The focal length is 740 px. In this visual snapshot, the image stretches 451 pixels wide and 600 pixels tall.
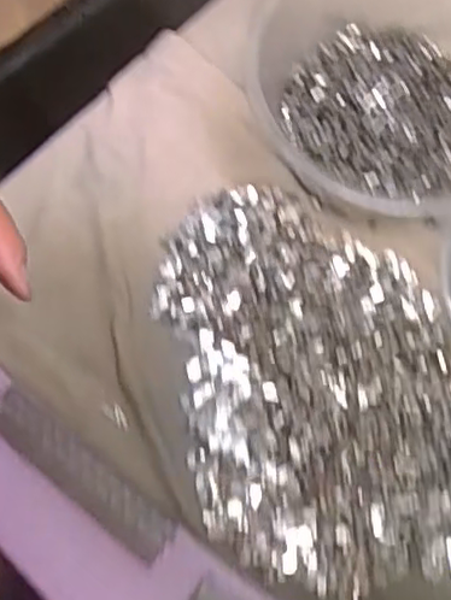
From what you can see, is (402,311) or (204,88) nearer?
(402,311)

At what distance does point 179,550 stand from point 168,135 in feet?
0.653

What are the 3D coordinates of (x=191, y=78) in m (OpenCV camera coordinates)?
(-0.019, -0.124, 0.401)

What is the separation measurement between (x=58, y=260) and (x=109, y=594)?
0.492 feet

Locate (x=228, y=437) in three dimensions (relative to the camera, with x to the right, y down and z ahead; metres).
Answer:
(0.002, 0.059, 0.355)

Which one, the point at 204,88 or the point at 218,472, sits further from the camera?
the point at 204,88

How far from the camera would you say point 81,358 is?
365 millimetres

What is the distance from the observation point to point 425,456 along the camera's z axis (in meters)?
0.341

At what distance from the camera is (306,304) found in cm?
35.7

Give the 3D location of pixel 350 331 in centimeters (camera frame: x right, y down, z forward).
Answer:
(5.9, 1.3, 35.3)

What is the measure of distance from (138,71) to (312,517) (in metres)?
0.244

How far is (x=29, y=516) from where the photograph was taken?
1.184 feet

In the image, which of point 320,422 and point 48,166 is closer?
point 320,422

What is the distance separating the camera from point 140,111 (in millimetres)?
399

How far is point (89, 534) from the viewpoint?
1.173ft

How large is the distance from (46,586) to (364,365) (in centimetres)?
16.8

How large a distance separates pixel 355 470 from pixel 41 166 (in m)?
0.216

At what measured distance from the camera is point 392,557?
1.114ft

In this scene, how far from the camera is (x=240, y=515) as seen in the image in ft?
1.150

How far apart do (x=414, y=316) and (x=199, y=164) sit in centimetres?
13.4

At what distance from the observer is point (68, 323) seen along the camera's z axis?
0.369m
